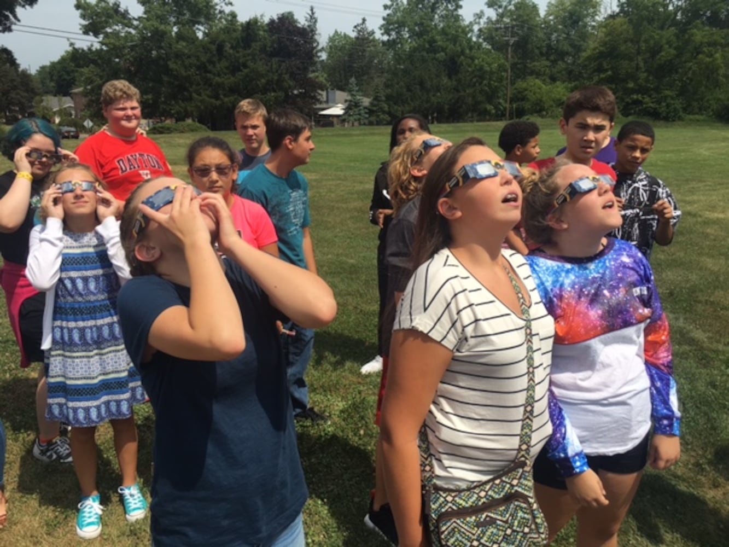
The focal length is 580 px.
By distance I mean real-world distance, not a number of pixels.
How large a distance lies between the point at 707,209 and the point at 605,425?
43.1ft

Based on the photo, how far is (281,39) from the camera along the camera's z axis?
6581 centimetres

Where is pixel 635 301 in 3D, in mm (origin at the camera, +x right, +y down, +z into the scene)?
(984, 100, 2115)

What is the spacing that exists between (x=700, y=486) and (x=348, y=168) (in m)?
19.8

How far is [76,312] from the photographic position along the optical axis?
10.2 ft

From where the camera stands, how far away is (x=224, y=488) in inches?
68.8

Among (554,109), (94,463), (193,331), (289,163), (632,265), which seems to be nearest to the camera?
(193,331)

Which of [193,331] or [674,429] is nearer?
[193,331]

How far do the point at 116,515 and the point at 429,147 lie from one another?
9.07 feet

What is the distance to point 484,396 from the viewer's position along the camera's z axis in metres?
1.72

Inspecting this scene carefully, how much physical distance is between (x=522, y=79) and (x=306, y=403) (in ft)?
257

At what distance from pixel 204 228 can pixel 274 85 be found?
5660 centimetres

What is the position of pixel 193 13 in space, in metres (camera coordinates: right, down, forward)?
(-18.67, -28.39, 63.78)

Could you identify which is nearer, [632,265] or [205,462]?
[205,462]

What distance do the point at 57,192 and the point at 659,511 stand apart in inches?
149

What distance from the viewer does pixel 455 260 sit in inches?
69.2

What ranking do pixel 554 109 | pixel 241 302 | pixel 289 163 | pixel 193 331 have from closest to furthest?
pixel 193 331 < pixel 241 302 < pixel 289 163 < pixel 554 109

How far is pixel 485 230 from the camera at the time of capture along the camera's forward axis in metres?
1.76

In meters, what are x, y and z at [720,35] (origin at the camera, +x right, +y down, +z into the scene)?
(36.30, -24.23, 59.44)

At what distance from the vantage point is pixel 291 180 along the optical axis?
4.18 meters

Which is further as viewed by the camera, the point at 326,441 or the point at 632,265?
the point at 326,441

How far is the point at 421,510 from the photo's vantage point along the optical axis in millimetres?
1816

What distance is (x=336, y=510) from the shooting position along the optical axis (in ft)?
11.4
